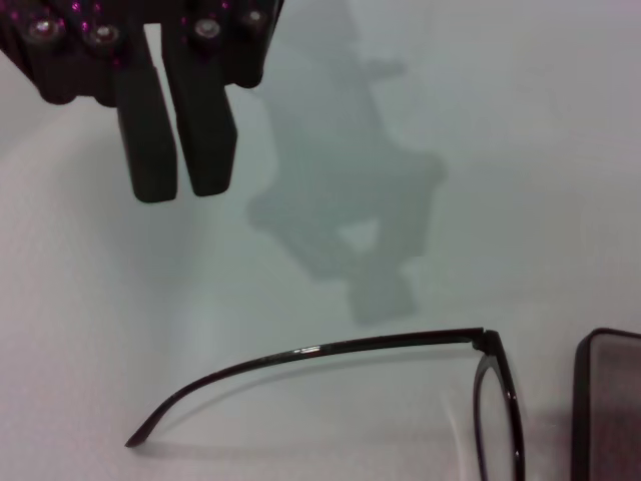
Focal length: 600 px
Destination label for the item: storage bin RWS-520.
Is it the case that the spot at (208, 401) lies farther from the camera than the spot at (97, 138)? Format: JSON Answer: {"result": false}
Which is closer: the spot at (34, 230), the spot at (607, 452)? Format: JSON Answer: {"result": "spot at (607, 452)"}
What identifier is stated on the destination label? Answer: RWS-520
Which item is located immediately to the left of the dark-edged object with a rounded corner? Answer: The pair of glasses
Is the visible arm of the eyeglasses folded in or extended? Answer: Extended
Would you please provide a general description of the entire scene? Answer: A dark two-fingered gripper extends from the upper left over a pale, smooth surface, on which its shadow is visible. A pair of thin, black-framed glasses lies below, only partly in view. A dark-edged object with a rounded corner is partly visible at the lower right.
which of the spot at (311, 29) and the spot at (519, 340) does the camera see from farther away
Format: JSON Answer: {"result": "spot at (311, 29)"}
Tell me if the case seen at (613, 402) is beyond 20 centimetres from the camera. Format: JSON Answer: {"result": true}
